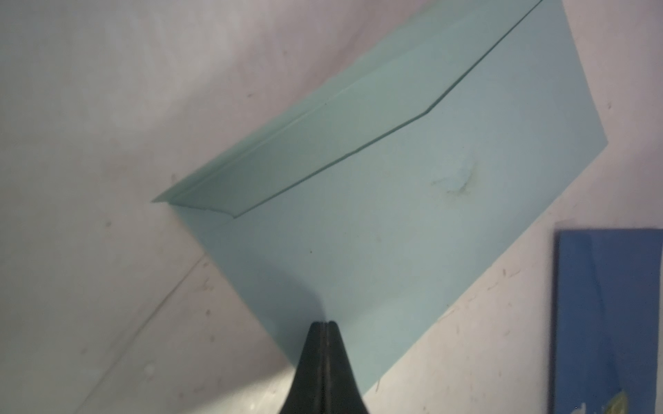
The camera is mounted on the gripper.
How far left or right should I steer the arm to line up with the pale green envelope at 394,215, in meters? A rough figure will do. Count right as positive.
0.03
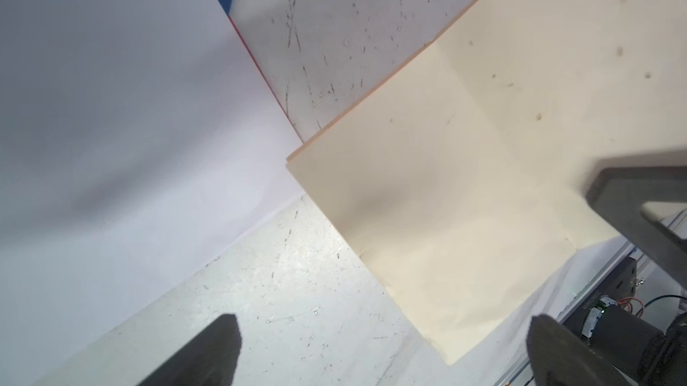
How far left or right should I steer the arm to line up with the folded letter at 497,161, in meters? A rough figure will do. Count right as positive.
0.04
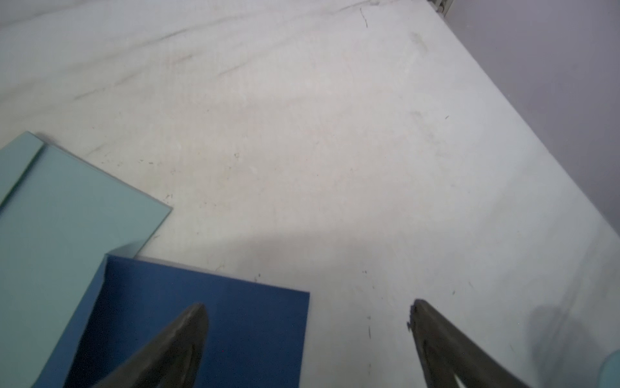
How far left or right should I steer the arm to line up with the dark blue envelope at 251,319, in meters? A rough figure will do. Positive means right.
-0.03
